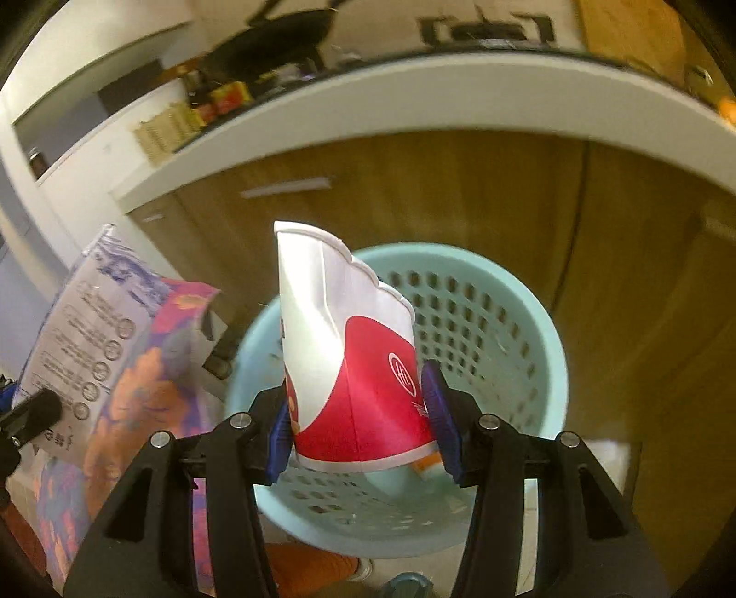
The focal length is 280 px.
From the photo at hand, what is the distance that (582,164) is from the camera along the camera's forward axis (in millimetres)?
150

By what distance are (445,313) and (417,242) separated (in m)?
0.085

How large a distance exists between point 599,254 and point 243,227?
475 millimetres

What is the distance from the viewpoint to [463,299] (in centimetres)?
27.8

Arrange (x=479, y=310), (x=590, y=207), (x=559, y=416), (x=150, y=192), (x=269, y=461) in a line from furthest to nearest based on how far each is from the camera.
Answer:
(x=150, y=192), (x=479, y=310), (x=590, y=207), (x=559, y=416), (x=269, y=461)

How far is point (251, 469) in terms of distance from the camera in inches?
2.48

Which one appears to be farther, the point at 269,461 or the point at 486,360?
the point at 486,360

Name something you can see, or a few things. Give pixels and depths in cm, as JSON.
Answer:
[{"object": "single pale-blue basket", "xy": [548, 350], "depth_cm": 16.8}]

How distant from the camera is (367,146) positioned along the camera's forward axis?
8.84 inches

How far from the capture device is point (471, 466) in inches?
2.51

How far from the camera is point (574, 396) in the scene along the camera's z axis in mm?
383

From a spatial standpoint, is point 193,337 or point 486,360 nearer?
point 193,337

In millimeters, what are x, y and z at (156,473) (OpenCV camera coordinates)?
(-54, 45, 47)

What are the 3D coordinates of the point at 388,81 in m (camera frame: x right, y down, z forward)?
(0.015, -0.151, 0.154)

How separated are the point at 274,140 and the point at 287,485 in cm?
30.5

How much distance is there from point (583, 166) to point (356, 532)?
29.6 cm

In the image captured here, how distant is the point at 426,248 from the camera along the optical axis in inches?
10.75

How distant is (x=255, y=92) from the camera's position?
1.481 feet
